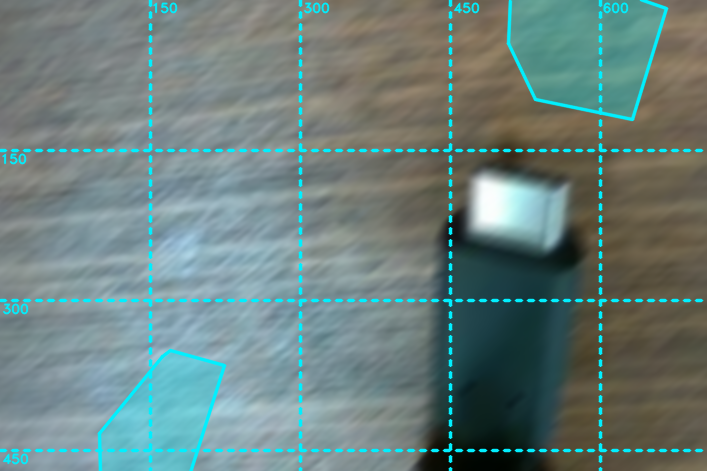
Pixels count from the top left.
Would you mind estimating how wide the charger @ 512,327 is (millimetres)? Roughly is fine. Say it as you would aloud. twelve millimetres
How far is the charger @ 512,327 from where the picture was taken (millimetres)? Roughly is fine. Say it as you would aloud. eighty millimetres
